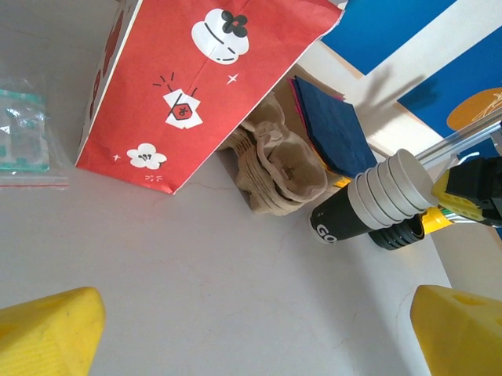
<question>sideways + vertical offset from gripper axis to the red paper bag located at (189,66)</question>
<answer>4.9 cm to the left and 5.4 cm up.</answer>
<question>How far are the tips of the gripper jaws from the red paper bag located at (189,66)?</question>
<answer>18.9 cm.</answer>
